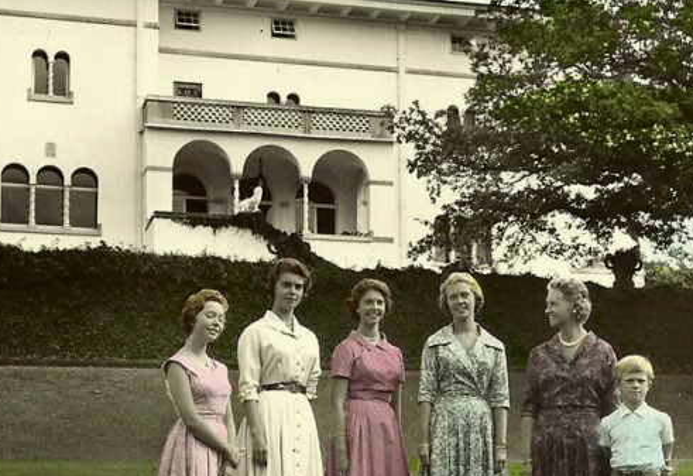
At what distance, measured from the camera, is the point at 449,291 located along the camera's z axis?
23.3ft

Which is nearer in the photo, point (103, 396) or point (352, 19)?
point (103, 396)

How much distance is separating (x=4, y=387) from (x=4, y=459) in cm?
140

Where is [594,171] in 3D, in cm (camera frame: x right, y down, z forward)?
(304, -81, 1656)

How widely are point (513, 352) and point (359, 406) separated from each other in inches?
249

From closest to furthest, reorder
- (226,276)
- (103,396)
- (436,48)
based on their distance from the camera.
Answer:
(103,396) < (226,276) < (436,48)

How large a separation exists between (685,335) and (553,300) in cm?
874

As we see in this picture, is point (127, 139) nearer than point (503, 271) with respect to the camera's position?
No

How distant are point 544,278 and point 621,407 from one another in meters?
9.17

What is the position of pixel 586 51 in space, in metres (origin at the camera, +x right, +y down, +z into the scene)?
(3.04, -2.36, 17.21)

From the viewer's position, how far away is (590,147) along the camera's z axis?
1659 centimetres

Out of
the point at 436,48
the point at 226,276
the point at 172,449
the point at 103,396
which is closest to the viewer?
the point at 172,449

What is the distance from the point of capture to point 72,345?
14.2 m

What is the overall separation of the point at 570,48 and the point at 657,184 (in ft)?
7.56

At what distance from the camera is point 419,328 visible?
14.8 metres

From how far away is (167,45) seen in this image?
2240 centimetres

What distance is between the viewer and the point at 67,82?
2176cm

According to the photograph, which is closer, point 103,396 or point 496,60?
point 103,396

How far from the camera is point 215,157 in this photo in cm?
2260

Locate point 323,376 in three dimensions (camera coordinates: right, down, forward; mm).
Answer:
(-248, 1519, 14747)

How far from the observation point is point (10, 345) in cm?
1406

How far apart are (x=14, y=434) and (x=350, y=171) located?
386 inches

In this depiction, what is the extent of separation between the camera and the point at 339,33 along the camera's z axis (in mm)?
22290
